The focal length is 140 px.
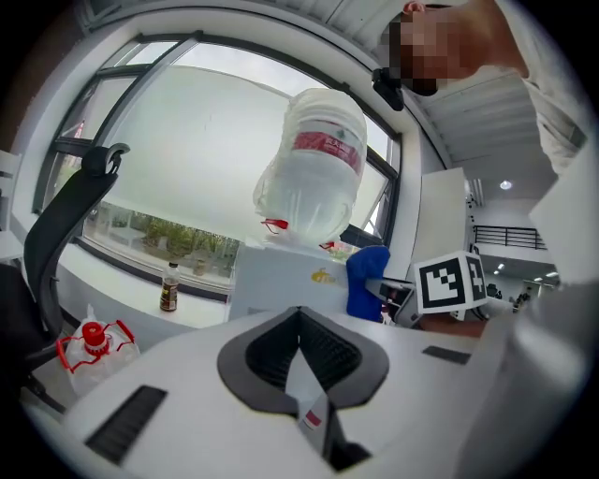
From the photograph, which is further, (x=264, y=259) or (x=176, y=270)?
(x=176, y=270)

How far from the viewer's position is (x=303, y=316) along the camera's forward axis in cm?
9.6

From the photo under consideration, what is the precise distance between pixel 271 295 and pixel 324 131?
14.33 inches

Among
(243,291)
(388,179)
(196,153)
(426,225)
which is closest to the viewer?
(243,291)

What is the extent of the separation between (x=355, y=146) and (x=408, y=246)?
46.45 inches

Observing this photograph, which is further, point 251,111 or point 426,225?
point 426,225

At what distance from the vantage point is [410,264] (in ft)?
3.36

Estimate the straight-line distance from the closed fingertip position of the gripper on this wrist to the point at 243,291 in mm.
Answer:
133

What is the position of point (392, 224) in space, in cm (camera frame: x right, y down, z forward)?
(94.0, -14.5, 127.3)

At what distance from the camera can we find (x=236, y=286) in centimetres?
19.7

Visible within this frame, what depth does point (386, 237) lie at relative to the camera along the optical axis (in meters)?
1.27

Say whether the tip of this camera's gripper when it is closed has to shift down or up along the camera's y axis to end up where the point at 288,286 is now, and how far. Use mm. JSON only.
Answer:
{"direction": "down", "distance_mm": 27}

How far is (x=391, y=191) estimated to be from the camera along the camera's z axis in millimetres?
1312

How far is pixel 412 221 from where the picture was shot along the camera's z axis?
3.601ft

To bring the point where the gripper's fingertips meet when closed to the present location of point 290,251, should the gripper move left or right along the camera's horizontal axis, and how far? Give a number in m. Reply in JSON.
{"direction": "left", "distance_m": 0.023}

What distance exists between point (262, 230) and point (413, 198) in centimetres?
140.1

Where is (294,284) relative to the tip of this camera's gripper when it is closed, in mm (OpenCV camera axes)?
(-17, 25, 119)

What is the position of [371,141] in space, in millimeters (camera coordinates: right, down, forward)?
(793, -1073, 1287)

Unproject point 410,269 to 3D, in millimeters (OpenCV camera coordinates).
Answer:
(947, 270, 1012)

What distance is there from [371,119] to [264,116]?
1291mm

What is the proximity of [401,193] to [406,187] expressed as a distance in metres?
0.08

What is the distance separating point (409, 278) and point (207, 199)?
5.319 feet

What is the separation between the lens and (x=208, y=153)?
0.73 metres

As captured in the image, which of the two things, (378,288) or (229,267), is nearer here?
(378,288)

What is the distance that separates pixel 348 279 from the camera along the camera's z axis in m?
0.27

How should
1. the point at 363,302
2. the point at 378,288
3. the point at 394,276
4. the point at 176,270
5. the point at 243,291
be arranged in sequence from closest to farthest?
the point at 243,291
the point at 378,288
the point at 363,302
the point at 176,270
the point at 394,276

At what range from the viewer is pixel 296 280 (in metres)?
0.23
